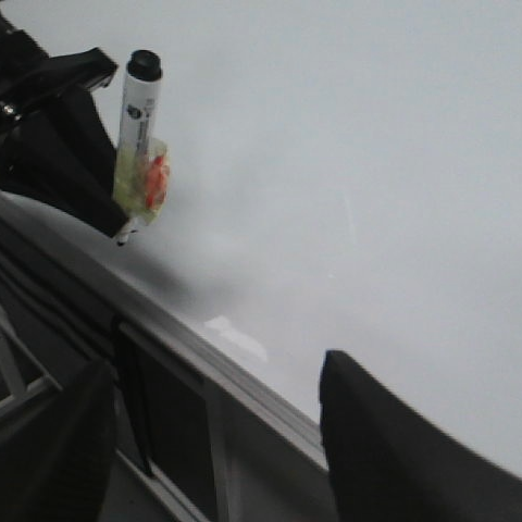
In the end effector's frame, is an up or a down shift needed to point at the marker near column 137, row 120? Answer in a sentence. To aim directly at the marker near column 137, row 120, the end effector must shift, in its own frame, up.
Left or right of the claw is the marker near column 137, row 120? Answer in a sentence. To grasp the marker near column 137, row 120, the jaws have to slide left.
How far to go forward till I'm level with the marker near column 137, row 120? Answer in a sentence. The axial distance from the jaws to the marker near column 137, row 120 is 150 millimeters.
